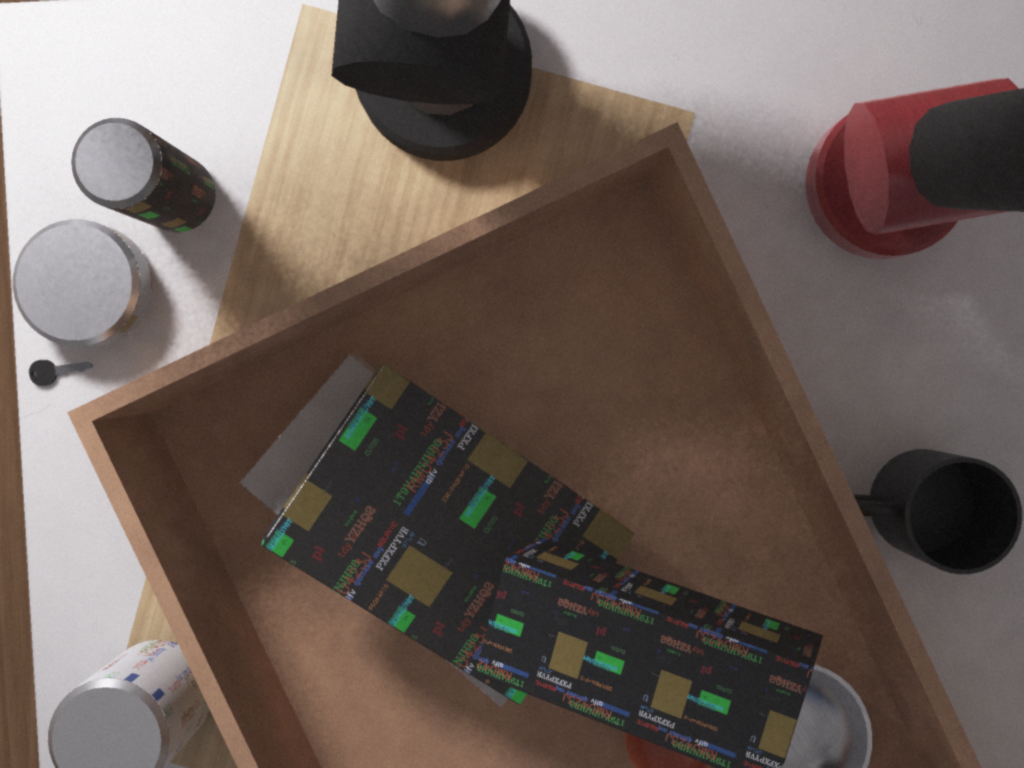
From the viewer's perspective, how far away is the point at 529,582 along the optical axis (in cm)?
68.1

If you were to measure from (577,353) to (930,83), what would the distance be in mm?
307

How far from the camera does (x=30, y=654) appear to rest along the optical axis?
1.578 meters

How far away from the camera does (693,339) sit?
2.694 ft

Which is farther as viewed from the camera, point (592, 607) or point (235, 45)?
point (235, 45)

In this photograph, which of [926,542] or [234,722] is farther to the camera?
[926,542]

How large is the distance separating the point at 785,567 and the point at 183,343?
1.460 feet

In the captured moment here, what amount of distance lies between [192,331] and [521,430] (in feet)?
0.781

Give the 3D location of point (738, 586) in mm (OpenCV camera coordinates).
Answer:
(157, 140, 824)

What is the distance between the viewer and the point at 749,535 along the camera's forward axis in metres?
0.823

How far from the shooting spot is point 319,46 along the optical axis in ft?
2.693

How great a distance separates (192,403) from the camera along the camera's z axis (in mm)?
822

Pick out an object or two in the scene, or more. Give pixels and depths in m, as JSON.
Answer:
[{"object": "mug", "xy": [945, 510], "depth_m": 0.822}, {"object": "key", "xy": [52, 371], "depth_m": 0.821}]

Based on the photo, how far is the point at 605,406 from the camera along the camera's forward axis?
822mm

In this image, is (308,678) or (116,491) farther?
(308,678)

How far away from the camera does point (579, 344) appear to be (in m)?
0.821

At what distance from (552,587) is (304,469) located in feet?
0.670

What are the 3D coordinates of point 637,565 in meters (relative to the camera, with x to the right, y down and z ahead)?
(0.087, 0.126, 0.824)
